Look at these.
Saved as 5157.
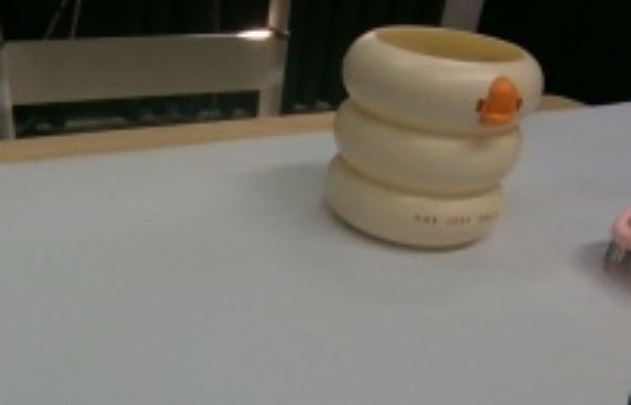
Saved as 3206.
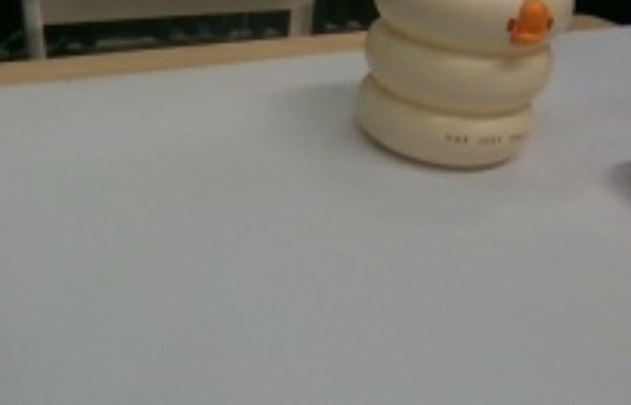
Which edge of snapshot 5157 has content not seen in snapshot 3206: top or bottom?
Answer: Top
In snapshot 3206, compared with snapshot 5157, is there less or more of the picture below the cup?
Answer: More
